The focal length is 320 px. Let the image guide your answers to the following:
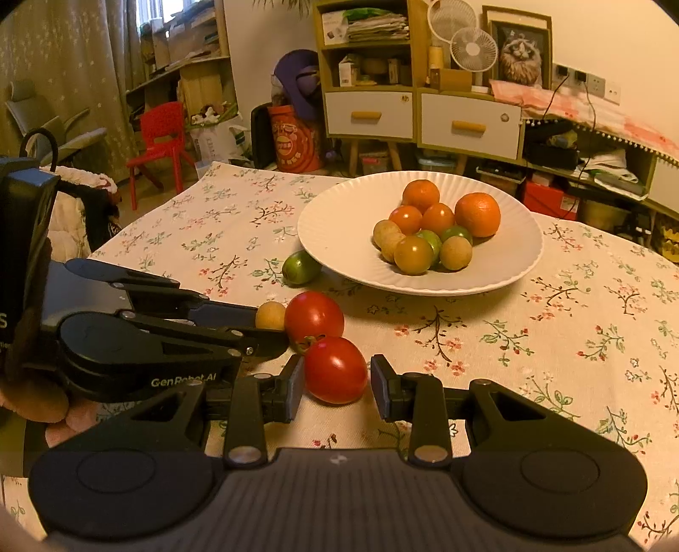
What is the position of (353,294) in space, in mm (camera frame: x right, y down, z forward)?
(13, 3, 244)

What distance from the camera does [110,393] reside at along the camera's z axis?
0.303ft

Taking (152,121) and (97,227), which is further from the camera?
(152,121)

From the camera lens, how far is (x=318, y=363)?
0.473ft

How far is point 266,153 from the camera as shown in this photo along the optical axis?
4.717 ft

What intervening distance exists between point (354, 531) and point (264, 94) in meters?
1.898

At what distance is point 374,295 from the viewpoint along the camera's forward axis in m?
0.238

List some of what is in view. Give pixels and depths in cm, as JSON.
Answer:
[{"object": "smaller tomato", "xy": [335, 374], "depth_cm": 14.2}]

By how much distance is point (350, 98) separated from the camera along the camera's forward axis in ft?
3.471

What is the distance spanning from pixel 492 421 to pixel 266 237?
0.292 meters

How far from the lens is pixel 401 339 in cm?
20.2

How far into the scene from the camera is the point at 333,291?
25.2 cm

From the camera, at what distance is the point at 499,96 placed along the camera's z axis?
0.811 m

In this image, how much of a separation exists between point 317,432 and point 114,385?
4.19 inches

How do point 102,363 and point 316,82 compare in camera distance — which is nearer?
point 102,363

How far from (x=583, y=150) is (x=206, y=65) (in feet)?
6.337

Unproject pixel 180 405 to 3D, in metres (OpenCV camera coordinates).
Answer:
(-0.041, 0.030, 0.071)

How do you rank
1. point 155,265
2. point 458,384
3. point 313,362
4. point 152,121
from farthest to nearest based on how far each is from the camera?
1. point 152,121
2. point 155,265
3. point 458,384
4. point 313,362
